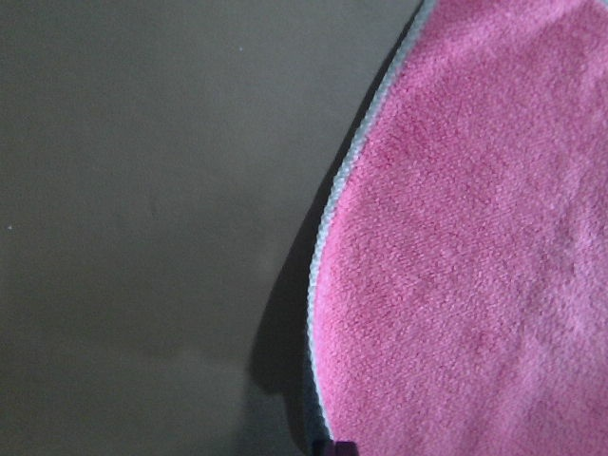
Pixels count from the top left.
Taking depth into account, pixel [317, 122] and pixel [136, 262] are 0.089 m apart.
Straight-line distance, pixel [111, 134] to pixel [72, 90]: 0.020 m.
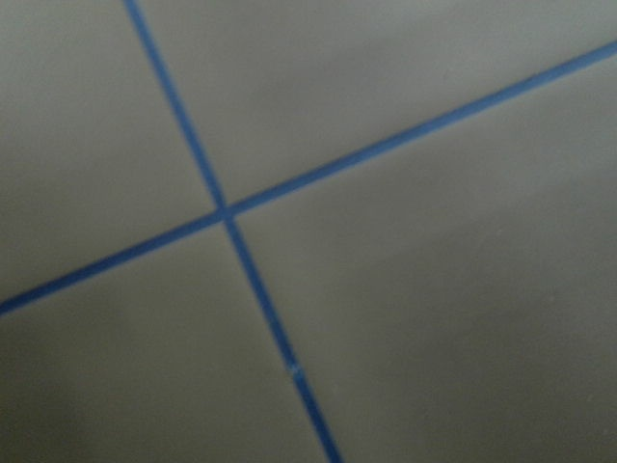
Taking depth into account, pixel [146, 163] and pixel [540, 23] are 0.327 m apart.
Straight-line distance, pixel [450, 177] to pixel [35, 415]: 0.368 m.
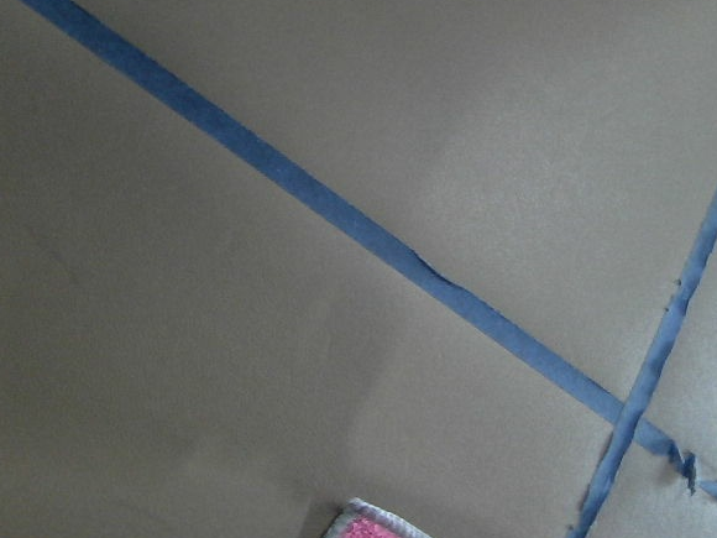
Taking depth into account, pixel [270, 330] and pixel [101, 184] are 0.071 m apart.
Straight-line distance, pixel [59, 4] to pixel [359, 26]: 0.101 m.
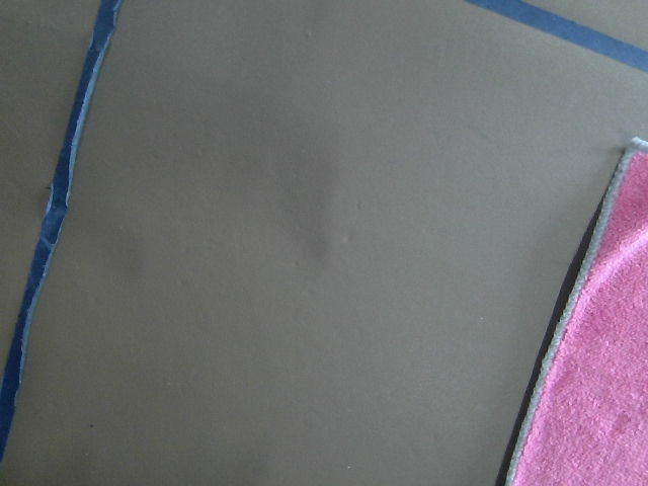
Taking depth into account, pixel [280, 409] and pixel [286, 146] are 0.139 m apart.
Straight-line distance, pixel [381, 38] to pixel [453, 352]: 0.169 m.
